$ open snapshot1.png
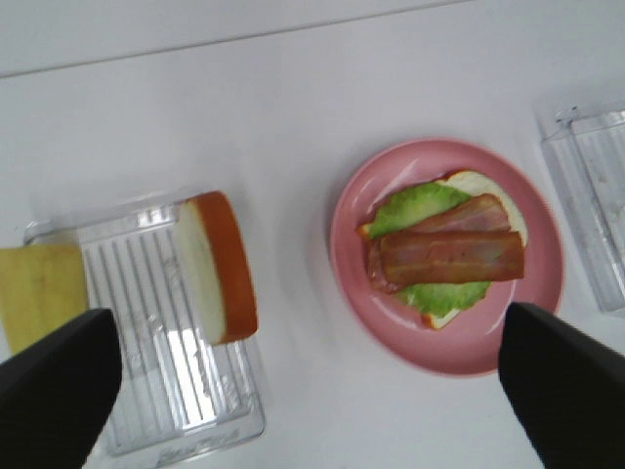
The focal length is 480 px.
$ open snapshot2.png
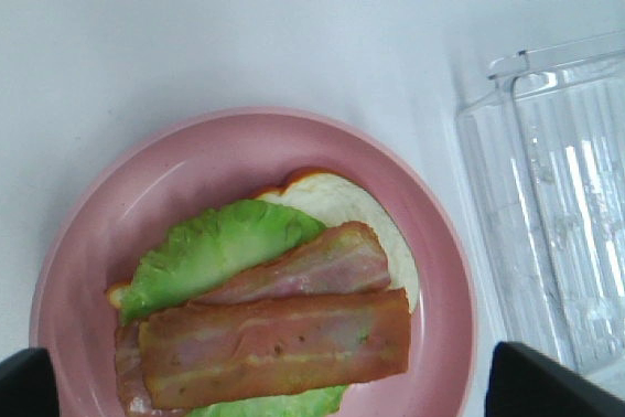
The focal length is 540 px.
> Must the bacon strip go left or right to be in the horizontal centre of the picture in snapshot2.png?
right
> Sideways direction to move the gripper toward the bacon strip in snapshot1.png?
right
